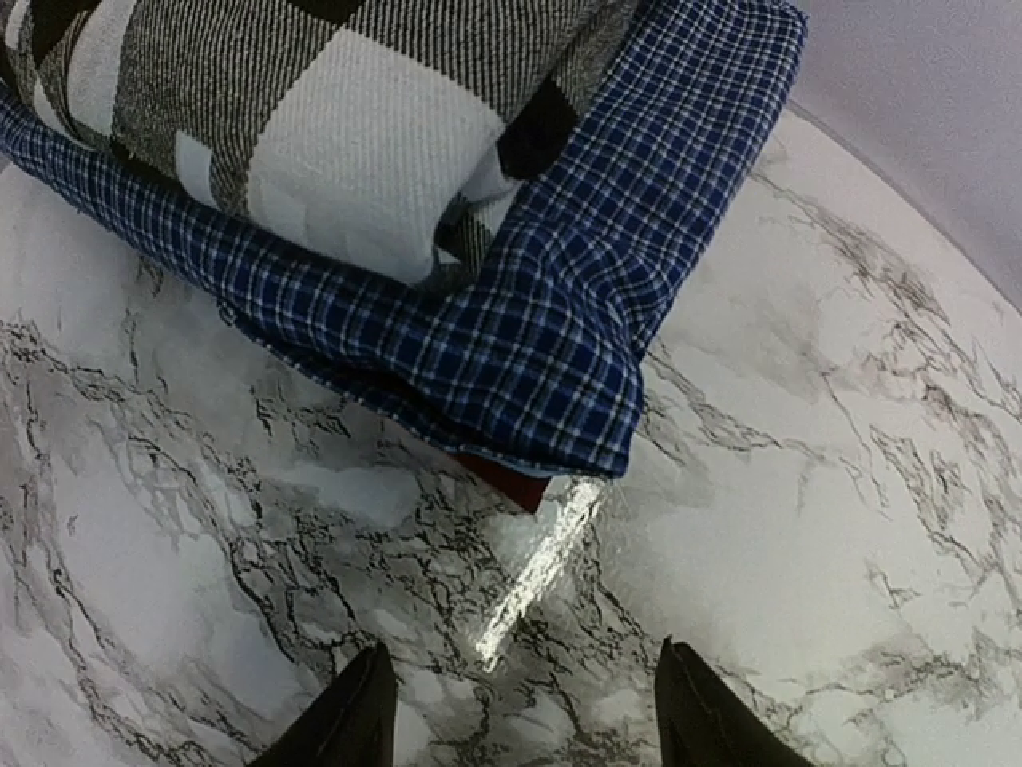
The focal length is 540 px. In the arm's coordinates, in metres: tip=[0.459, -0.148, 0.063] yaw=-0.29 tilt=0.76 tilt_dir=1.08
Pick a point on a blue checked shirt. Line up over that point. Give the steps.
Blue checked shirt: pixel (513, 371)
Spot straight below the gripper: (492, 638)
Offset right in the image ≈ -0.005 m, ignoring height (the point only appears right of the landing spot because of the viewpoint)
Offset up in the image ≈ 0.055 m
Image right, in the arm's axes = (cos(yaw), sin(yaw)) = (cos(-0.29), sin(-0.29)) = (0.958, -0.286)
Image up, in the arm's axes = (-sin(yaw), cos(yaw)) = (0.286, 0.958)
Move = offset right · image right + offset up · image up = -0.005 · (0.958, -0.286) + 0.055 · (0.286, 0.958) = (0.011, 0.054) m
Target = tip + move = (0.459, -0.148) + (0.011, 0.054) = (0.470, -0.094) m
Distance to move = √(0.011² + 0.054²) = 0.055 m
Lined up before moving (within 0.02 m)? 0.055 ≥ 0.02, so no
